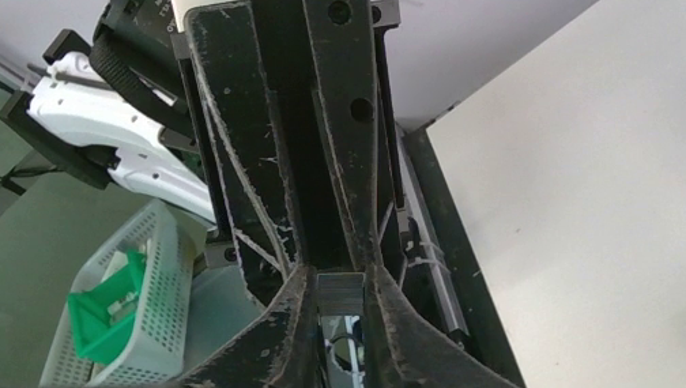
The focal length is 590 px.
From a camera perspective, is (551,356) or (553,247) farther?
(553,247)

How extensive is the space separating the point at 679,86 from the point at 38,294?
136.9 cm

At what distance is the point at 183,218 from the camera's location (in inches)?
39.15

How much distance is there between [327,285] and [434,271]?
0.47m

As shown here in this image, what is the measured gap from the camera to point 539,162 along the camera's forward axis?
0.60 metres

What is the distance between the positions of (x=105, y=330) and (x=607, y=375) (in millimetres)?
694

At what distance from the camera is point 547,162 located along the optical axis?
592mm

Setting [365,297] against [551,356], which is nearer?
[365,297]

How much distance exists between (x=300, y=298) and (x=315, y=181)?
7.7 cm

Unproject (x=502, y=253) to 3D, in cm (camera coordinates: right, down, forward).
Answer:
(15.6, 5.9, 56.7)

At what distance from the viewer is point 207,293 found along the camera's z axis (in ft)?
2.96

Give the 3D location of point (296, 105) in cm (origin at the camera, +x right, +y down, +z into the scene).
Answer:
(-1.5, -2.9, 19.1)

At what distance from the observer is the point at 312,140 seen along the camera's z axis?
0.19 metres

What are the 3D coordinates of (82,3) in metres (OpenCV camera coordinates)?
(-0.293, -0.214, 0.663)

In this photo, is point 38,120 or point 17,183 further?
point 17,183

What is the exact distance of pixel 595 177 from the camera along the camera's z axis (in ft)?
1.77

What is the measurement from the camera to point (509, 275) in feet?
1.80

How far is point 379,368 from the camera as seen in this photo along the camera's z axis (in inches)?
3.57

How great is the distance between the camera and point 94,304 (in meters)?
0.91

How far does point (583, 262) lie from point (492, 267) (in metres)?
0.09

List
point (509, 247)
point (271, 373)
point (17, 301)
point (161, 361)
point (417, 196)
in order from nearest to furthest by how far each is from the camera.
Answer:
point (271, 373) → point (509, 247) → point (417, 196) → point (161, 361) → point (17, 301)

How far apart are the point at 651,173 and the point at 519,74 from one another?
0.24 m

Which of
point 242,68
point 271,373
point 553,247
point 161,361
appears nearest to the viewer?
point 271,373
